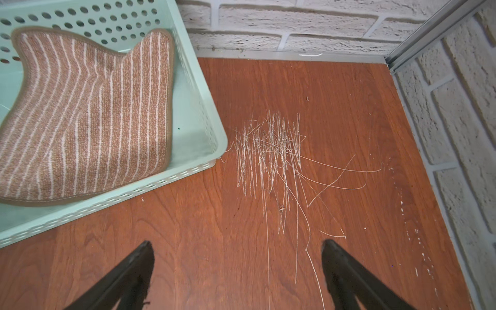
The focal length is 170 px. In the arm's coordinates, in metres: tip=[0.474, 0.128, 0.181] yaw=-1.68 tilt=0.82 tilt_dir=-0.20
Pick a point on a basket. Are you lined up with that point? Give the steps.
Basket: pixel (116, 24)
Spot straight below the gripper: (231, 234)
Offset right in the picture ~ -0.179 m
Offset up in the picture ~ 0.266 m
Picture right, in the arm's axes = (cos(yaw), sin(yaw)) = (cos(-1.68), sin(-1.68)) = (-0.109, -0.994)
Picture up, in the arm's axes = (-sin(yaw), cos(yaw)) = (0.994, -0.109)
Move = offset right * picture right + offset up * picture up = -0.179 * (-0.109, -0.994) + 0.266 * (0.994, -0.109) = (0.284, 0.149) m
New position = tip + move = (0.474, 0.128) + (0.284, 0.149) = (0.758, 0.277) m
Length of the move = sqrt(0.284**2 + 0.149**2) = 0.321 m
Lined up (within 0.02 m)? 0.321 >= 0.02, so no
